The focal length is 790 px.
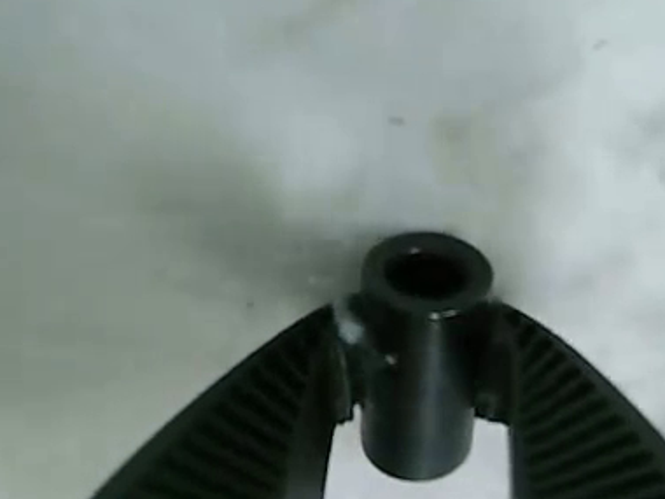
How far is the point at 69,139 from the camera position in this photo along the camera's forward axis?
11.9 centimetres

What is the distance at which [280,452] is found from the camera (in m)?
0.098

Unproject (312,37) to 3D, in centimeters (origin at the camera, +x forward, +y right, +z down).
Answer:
(10.3, -0.3, -2.8)

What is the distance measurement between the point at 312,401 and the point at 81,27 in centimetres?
5.9

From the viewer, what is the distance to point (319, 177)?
0.114 m

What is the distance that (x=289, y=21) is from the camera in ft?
0.335

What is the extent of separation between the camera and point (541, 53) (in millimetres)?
97

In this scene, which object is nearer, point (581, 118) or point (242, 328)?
point (581, 118)

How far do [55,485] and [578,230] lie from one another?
11.5 cm

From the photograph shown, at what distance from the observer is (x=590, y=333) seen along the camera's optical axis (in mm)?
120

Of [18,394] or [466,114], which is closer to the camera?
[466,114]

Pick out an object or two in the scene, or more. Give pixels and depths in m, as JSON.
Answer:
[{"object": "black sleeve", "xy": [420, 386], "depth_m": 0.115}]

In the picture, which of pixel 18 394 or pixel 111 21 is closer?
pixel 111 21

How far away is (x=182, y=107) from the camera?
0.113 meters

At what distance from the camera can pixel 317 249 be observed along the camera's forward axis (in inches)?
4.78

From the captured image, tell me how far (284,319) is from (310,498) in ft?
0.103

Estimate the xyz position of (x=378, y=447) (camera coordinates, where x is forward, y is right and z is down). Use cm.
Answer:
(12.6, 0.7, 3.1)
